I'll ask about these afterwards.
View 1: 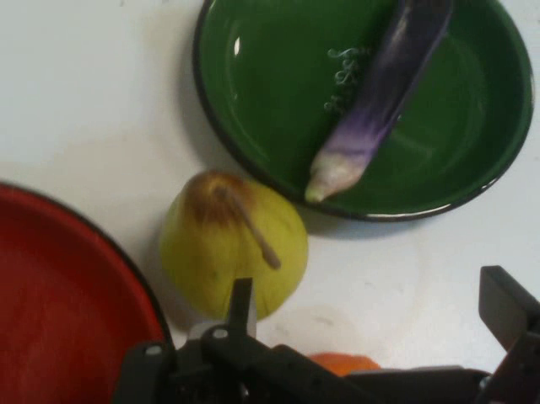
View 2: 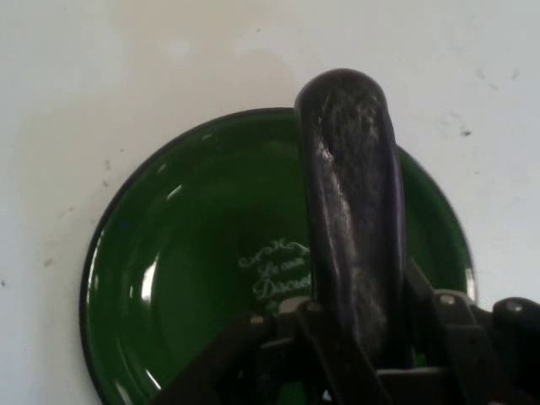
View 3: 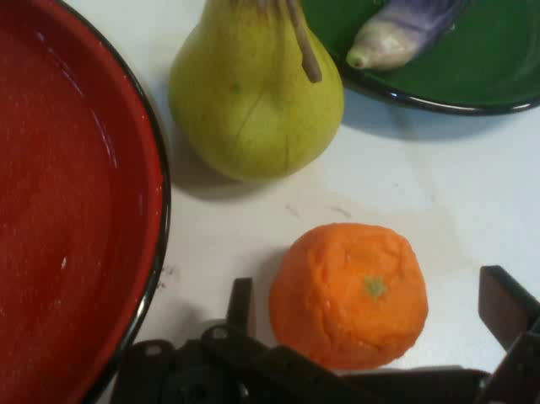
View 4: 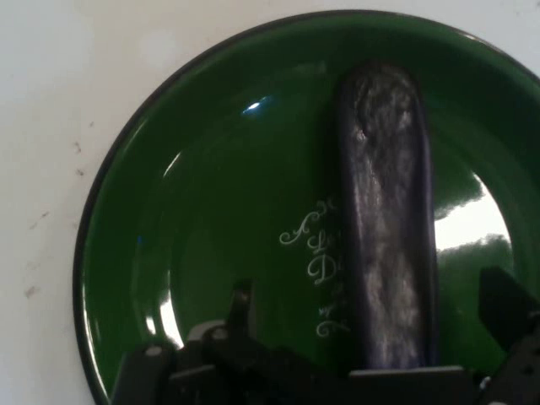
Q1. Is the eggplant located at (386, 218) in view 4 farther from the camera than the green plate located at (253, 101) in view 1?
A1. No

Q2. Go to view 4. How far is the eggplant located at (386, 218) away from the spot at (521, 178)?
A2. 71 mm

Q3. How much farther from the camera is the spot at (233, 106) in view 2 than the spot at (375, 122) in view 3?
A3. 85 mm

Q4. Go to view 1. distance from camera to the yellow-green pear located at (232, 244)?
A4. 224 mm

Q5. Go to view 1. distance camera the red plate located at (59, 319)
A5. 276 mm

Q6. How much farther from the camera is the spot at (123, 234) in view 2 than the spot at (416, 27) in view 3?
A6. 57 mm

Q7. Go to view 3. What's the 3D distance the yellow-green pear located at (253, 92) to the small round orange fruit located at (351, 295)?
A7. 84 mm

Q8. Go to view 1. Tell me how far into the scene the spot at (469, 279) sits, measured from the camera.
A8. 317 mm

